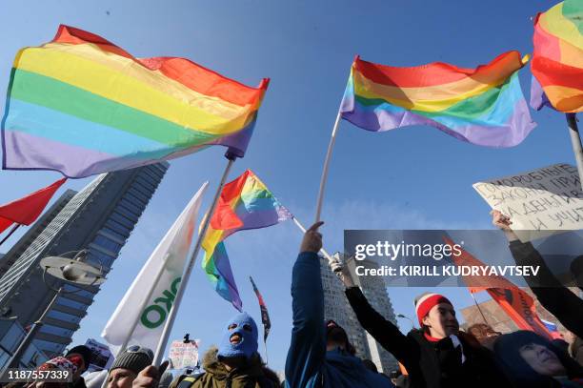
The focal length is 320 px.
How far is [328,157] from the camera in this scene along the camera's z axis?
3.83m

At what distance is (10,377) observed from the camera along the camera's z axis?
2.74m

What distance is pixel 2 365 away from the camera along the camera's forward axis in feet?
45.0

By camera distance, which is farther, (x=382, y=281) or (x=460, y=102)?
(x=460, y=102)

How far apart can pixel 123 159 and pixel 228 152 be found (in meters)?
1.32

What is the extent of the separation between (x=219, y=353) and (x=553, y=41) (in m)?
5.99

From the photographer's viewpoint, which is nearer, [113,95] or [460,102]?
[113,95]

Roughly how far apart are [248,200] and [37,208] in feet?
13.1

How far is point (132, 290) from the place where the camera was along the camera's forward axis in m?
4.33

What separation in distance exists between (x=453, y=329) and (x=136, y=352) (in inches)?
105

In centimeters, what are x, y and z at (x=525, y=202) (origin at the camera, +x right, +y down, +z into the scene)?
(265, 10, 358)

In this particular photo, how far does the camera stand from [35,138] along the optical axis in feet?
12.6

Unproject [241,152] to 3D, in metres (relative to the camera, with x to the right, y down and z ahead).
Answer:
(-0.71, -0.59, 4.47)

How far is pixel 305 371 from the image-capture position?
1340 mm

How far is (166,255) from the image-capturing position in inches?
186

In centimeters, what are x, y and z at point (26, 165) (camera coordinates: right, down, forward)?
(-299, -32, 356)

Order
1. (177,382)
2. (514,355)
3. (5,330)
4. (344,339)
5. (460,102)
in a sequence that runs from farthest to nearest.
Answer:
1. (5,330)
2. (460,102)
3. (177,382)
4. (344,339)
5. (514,355)

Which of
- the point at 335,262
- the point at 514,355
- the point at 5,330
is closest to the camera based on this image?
the point at 514,355

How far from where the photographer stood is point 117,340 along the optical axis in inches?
158

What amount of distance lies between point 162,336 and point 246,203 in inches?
172

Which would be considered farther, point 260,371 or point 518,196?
point 518,196

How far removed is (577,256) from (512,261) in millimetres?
597

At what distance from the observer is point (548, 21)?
475cm
